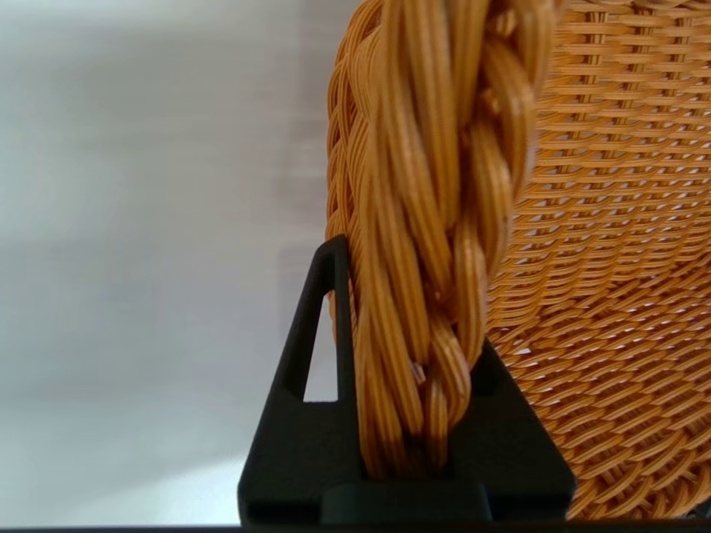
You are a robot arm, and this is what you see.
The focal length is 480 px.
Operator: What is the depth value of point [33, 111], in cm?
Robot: 13.0 cm
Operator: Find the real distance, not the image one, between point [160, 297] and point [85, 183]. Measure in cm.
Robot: 4.7 cm
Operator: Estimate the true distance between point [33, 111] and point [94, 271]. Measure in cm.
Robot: 5.1 cm
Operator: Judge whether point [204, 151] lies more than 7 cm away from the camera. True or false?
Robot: true
